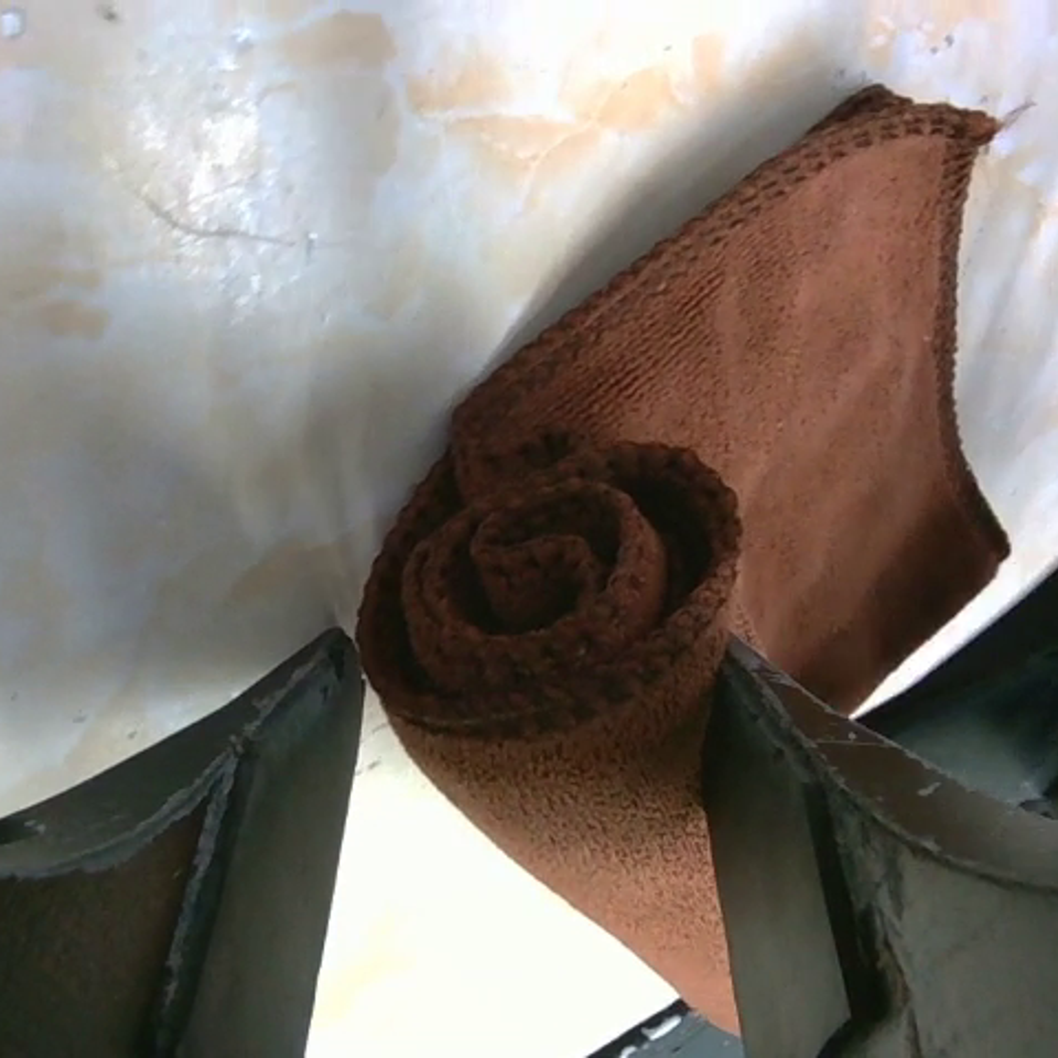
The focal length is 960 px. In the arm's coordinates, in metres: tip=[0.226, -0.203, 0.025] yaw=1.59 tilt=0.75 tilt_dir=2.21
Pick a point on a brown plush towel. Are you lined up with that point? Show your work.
Brown plush towel: pixel (728, 397)
Spot straight below the gripper: (520, 652)
Offset right in the picture ≈ 0.052 m
Offset up in the picture ≈ 0.030 m
Picture right, in the arm's axes = (cos(yaw), sin(yaw)) = (cos(1.59), sin(1.59)) = (-0.019, 1.000)
Picture up, in the arm's axes = (-sin(yaw), cos(yaw)) = (-1.000, -0.019)
Move = offset right * picture right + offset up * picture up = 0.052 * (-0.019, 1.000) + 0.030 * (-1.000, -0.019) = (-0.031, 0.051) m
New position = tip + move = (0.226, -0.203) + (-0.031, 0.051) = (0.195, -0.152) m
Distance to move = sqrt((-0.031)^2 + 0.051^2) = 0.060 m
Lined up (within 0.02 m)? 0.060 >= 0.02, so no
